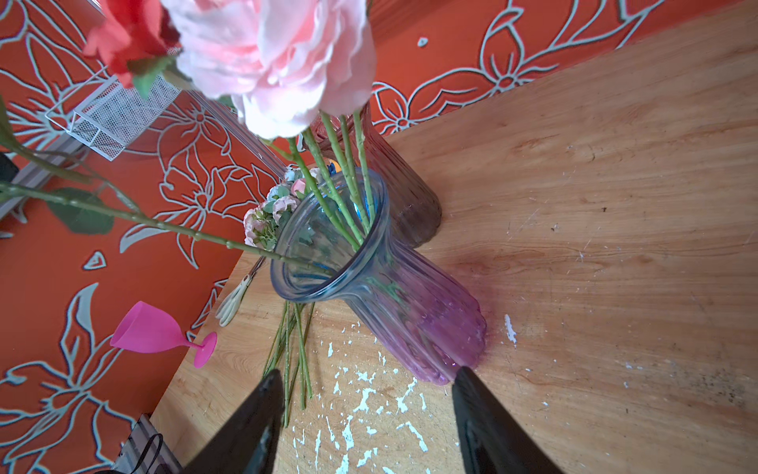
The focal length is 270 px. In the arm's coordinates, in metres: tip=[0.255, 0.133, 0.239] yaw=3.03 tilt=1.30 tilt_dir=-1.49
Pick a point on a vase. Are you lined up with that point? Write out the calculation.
Vase: pixel (422, 315)
Where the gripper would land if it went straight down: (518, 449)
Error right in the image ≈ -0.019 m
Error up in the image ≈ 0.072 m
Image right, in the arm's axes = (cos(yaw), sin(yaw)) = (cos(3.03), sin(3.03)) = (-0.994, 0.111)
Image up, in the arm's axes = (-sin(yaw), cos(yaw)) = (-0.111, -0.994)
Move = error right * image right + error up * image up = -0.019 * (-0.994, 0.111) + 0.072 * (-0.111, -0.994) = (0.011, -0.074) m
Target = tip + move = (0.255, 0.133) + (0.011, -0.074) = (0.266, 0.059) m
Length of the move = sqrt(0.011^2 + (-0.074)^2) = 0.075 m
Lined up (within 0.02 m)? 0.075 >= 0.02, so no
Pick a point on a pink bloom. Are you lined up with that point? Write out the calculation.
Pink bloom: pixel (285, 55)
Where the gripper would land if it went straight down: (518, 449)
Error right in the image ≈ 0.027 m, after correcting for the viewing angle (in raw pixels, the point is left of the landing spot)
Error up in the image ≈ 0.059 m
Image right, in the arm's axes = (cos(yaw), sin(yaw)) = (cos(3.03), sin(3.03)) = (-0.994, 0.111)
Image up, in the arm's axes = (-sin(yaw), cos(yaw)) = (-0.111, -0.994)
Move = error right * image right + error up * image up = 0.027 * (-0.994, 0.111) + 0.059 * (-0.111, -0.994) = (-0.033, -0.056) m
Target = tip + move = (0.255, 0.133) + (-0.033, -0.056) = (0.222, 0.077) m
Length of the move = sqrt((-0.033)^2 + (-0.056)^2) = 0.065 m
Lined up (within 0.02 m)? 0.065 >= 0.02, so no
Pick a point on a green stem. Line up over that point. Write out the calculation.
Green stem: pixel (369, 196)
Where the gripper would land if it went straight down: (518, 449)
Error right in the image ≈ -0.004 m
Error up in the image ≈ 0.107 m
Image right, in the arm's axes = (cos(yaw), sin(yaw)) = (cos(3.03), sin(3.03)) = (-0.994, 0.111)
Image up, in the arm's axes = (-sin(yaw), cos(yaw)) = (-0.111, -0.994)
Move = error right * image right + error up * image up = -0.004 * (-0.994, 0.111) + 0.107 * (-0.111, -0.994) = (-0.008, -0.107) m
Target = tip + move = (0.255, 0.133) + (-0.008, -0.107) = (0.247, 0.026) m
Length of the move = sqrt((-0.008)^2 + (-0.107)^2) = 0.107 m
Lined up to begin with (within 0.02 m)? 0.107 >= 0.02, so no
